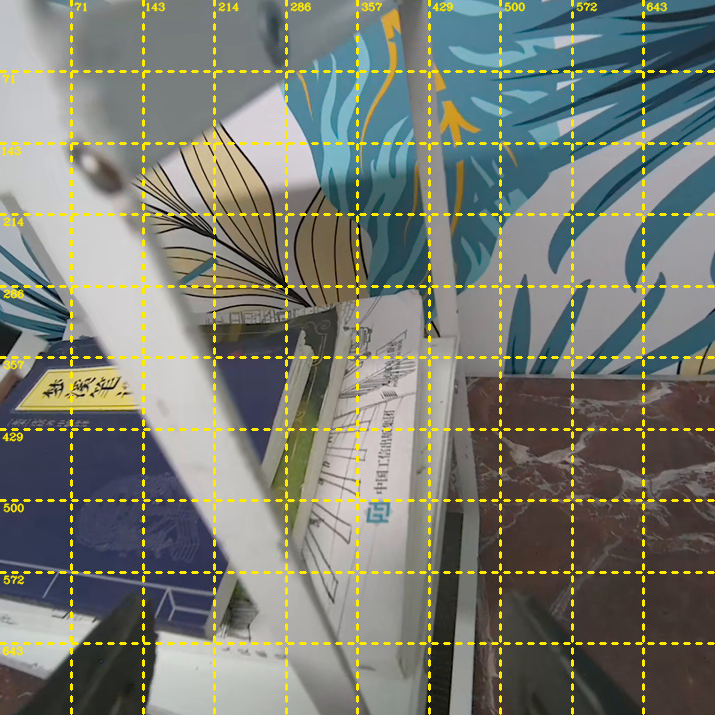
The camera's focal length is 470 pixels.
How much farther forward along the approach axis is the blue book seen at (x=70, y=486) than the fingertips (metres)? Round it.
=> 0.10
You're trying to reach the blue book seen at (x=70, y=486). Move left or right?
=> left
